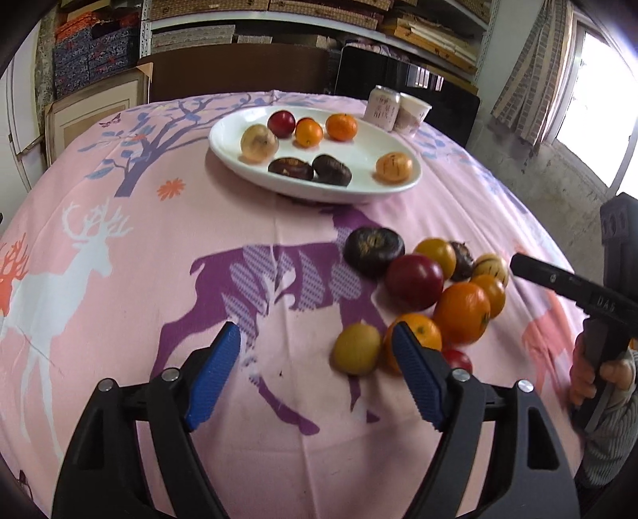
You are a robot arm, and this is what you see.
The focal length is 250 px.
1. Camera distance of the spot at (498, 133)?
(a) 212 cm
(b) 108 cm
b
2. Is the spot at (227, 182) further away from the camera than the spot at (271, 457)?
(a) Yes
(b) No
a
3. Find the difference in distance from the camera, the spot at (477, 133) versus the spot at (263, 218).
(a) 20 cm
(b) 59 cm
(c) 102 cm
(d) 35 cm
c
